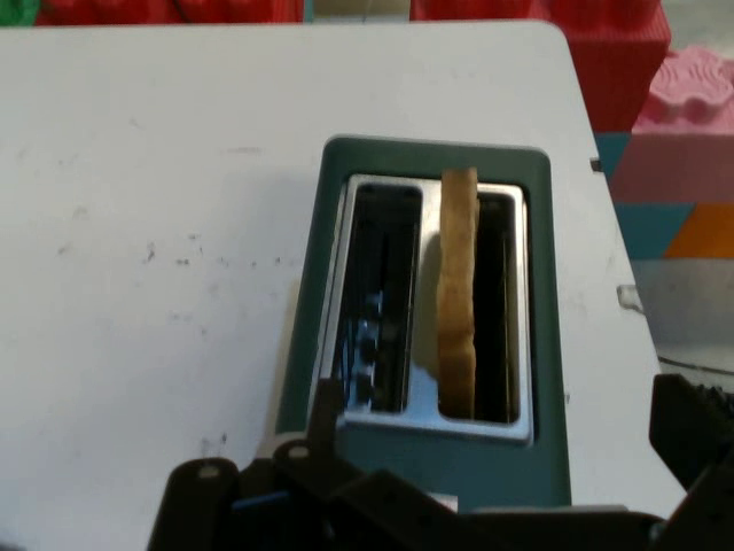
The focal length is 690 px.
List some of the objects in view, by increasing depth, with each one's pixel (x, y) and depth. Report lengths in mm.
green plastic object: [478, 472], 284 mm
brown bread slice: [457, 354], 293 mm
red plastic block: [617, 47], 831 mm
pink plastic block: [680, 148], 975 mm

